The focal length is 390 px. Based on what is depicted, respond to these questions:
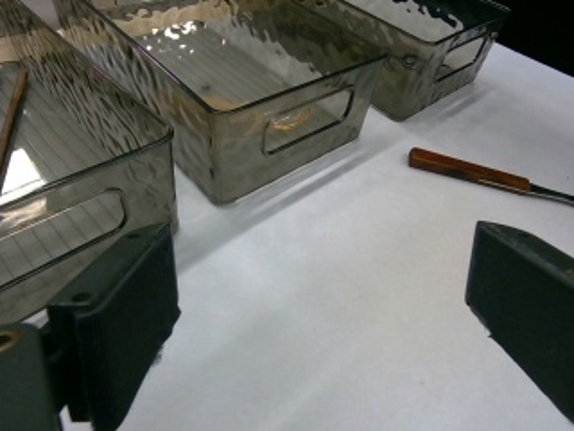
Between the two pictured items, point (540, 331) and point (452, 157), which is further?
point (452, 157)

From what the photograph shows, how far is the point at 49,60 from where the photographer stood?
0.925 feet

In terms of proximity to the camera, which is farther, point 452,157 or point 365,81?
point 452,157

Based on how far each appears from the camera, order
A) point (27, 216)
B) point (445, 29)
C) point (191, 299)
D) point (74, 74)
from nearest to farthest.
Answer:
1. point (27, 216)
2. point (191, 299)
3. point (74, 74)
4. point (445, 29)

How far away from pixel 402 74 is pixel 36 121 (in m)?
0.299

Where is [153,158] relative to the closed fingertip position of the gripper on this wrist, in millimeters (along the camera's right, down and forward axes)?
(-77, -35, 79)

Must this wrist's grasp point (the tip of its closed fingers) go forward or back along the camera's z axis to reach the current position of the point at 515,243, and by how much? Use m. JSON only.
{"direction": "back", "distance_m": 0.030}

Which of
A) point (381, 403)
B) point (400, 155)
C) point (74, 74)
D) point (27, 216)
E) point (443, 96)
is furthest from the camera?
point (443, 96)

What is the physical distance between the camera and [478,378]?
0.206 metres

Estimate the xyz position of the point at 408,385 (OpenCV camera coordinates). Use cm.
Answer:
(6.3, 8.8, 20.0)

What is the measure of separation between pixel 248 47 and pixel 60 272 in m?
0.303

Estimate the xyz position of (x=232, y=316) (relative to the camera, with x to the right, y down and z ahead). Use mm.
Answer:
(-30, 56, 215)

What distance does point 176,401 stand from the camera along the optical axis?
183mm

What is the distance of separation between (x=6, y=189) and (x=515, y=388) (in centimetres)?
32.7

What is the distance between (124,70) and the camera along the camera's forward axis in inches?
11.16

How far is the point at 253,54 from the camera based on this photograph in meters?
0.404

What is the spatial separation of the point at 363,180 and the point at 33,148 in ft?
0.800

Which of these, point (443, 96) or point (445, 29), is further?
point (445, 29)

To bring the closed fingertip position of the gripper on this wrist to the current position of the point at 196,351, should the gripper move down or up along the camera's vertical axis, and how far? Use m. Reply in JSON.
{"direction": "down", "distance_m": 0.062}

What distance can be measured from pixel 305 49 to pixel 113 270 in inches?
12.56

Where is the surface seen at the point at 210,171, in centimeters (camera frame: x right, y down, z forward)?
(-4.8, -2.8, 24.7)

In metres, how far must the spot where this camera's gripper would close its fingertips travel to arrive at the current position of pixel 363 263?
0.143

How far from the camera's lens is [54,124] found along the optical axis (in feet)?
0.984

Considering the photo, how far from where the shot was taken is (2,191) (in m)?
0.252

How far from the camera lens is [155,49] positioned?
0.398 meters

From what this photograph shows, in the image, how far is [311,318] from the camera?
219 millimetres

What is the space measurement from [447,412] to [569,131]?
1.119 ft
